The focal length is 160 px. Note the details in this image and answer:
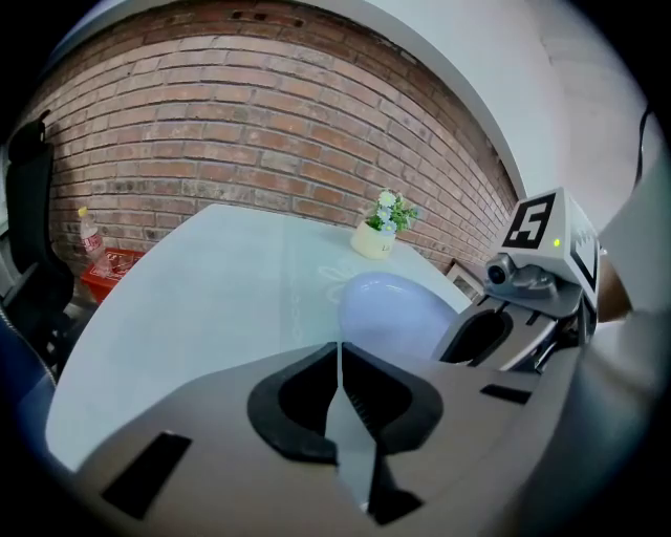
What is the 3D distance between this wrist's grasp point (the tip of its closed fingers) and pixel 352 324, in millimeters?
86

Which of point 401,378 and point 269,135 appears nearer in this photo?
point 401,378

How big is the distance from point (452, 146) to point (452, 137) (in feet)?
0.120

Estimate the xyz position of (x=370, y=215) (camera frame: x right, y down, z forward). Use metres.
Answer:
(0.087, -0.133, 0.387)

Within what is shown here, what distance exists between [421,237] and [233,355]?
0.835 meters

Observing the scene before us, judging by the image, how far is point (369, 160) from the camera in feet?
1.526

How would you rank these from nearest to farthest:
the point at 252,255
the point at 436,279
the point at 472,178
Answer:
1. the point at 252,255
2. the point at 436,279
3. the point at 472,178

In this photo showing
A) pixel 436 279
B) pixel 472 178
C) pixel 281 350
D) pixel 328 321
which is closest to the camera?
pixel 281 350

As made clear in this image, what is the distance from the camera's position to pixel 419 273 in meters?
0.445

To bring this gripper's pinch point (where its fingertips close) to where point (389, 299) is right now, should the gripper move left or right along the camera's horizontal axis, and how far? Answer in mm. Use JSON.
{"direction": "right", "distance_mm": 85}

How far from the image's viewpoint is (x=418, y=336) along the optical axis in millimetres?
217

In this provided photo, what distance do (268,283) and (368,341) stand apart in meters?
0.157

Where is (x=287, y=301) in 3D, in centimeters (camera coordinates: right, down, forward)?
(-6.5, 4.6, 20.3)

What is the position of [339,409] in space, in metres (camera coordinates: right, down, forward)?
(0.003, 0.130, 0.116)

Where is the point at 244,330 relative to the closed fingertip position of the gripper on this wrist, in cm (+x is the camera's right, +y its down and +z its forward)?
(-10.5, 1.4, 3.8)

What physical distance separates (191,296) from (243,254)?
119 mm

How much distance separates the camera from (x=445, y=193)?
0.614 metres

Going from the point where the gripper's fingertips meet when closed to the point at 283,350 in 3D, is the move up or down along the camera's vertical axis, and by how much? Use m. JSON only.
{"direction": "down", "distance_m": 0.032}

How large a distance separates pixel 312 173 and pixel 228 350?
19.46 inches

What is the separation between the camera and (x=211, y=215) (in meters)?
0.332

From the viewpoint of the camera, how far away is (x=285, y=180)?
1.434 ft

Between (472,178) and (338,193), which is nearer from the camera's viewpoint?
(338,193)

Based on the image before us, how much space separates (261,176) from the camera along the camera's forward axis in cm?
40.8

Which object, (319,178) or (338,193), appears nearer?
(319,178)

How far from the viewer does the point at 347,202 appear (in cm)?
53.3

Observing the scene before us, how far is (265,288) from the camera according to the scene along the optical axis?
8.19 inches

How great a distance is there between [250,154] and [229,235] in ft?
0.885
